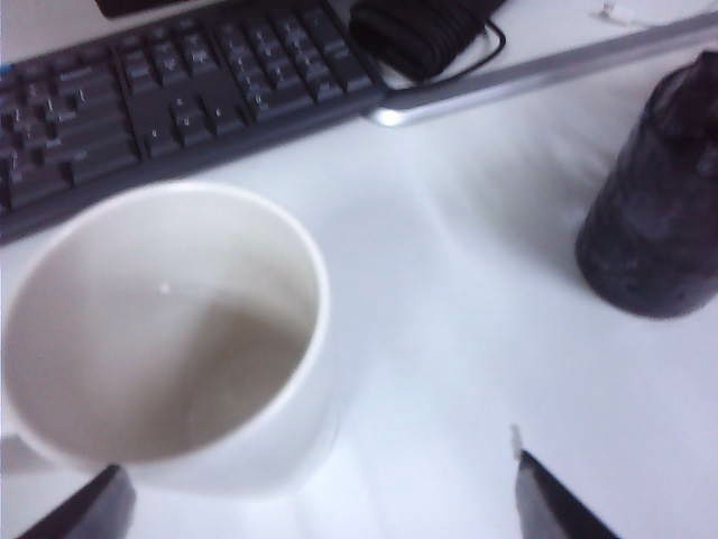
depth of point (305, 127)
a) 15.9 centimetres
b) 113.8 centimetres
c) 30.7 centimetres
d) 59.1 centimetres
c
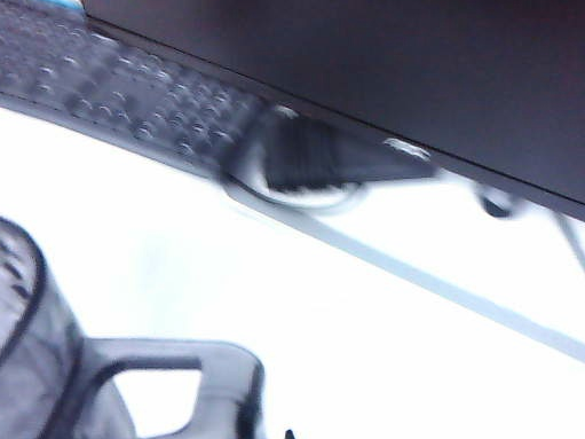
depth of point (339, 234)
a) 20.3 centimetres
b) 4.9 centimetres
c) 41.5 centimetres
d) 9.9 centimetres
c
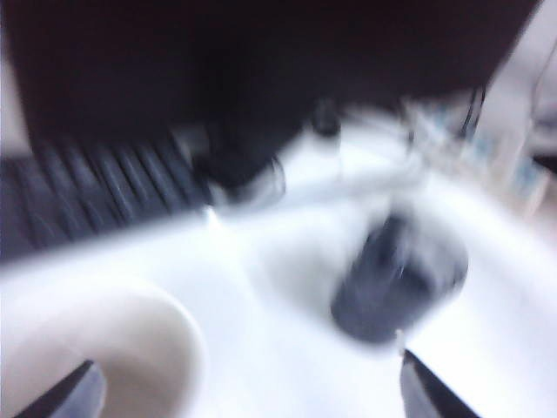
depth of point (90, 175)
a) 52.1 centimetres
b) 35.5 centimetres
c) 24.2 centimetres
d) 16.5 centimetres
b
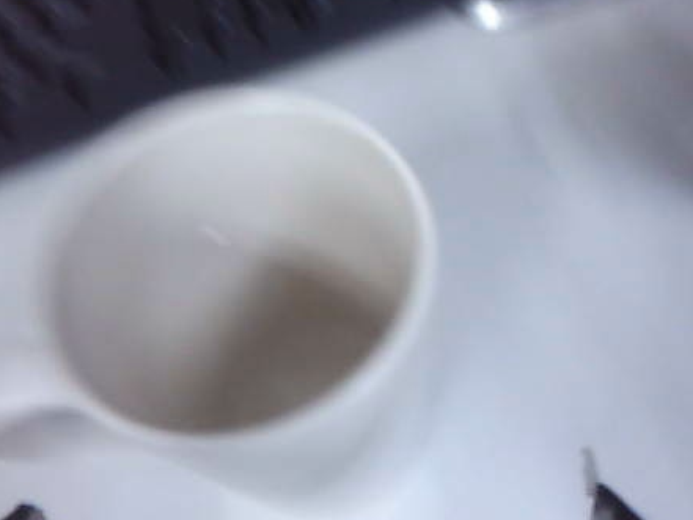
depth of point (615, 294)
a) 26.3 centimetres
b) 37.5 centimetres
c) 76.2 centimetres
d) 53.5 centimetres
a
